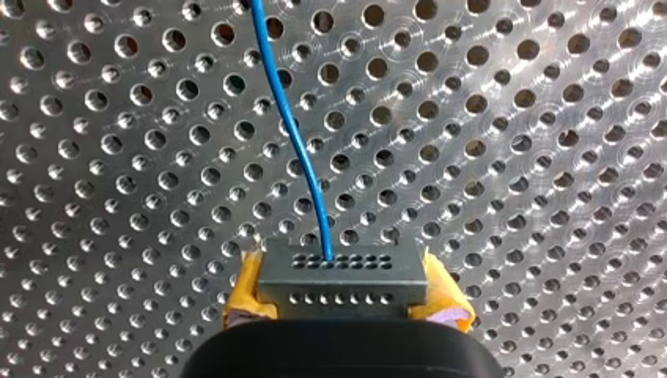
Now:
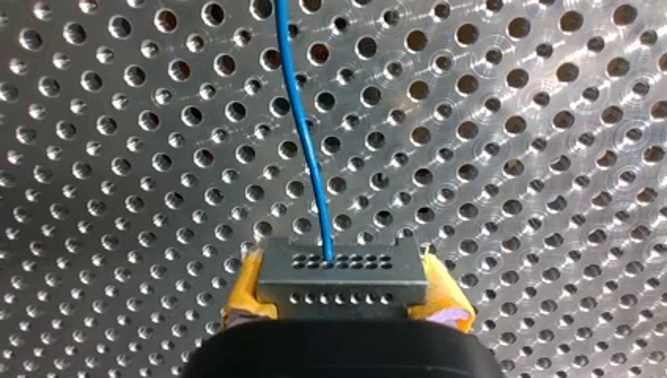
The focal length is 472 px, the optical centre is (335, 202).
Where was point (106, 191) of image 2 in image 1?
[13, 180]
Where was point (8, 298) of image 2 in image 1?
out of view
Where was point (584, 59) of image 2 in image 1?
[493, 41]
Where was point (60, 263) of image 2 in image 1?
out of view
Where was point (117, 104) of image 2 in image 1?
[17, 89]
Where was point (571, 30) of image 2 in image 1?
[479, 12]
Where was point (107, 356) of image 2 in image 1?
[31, 351]
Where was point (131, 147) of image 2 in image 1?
[35, 133]
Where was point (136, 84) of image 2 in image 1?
[35, 67]
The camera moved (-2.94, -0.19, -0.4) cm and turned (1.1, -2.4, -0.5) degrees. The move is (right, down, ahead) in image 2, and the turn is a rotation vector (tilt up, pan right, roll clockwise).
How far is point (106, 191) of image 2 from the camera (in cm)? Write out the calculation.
In image 1: (13, 180)
Lens distortion: small
With the camera's turn undone = (13, 180) rotated by (-1.1, 2.4, 0.5) degrees = (42, 187)
Shift in x = 42 - 106 = -64 px
Pixels from centre = 42 - 335 = -293 px
Depth = (focal length · move right - pixels from centre · move ahead) / shift = (472 · (-2.94) - (-293) · (-0.4)) / (-64) = (-1387.68 - 117.2) / (-64) = -1504.88 / (-64) = 23.5 cm
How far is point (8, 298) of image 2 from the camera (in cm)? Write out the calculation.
In image 1: out of view, so can't triangulate
Depth by eye ≈ 26.8 cm
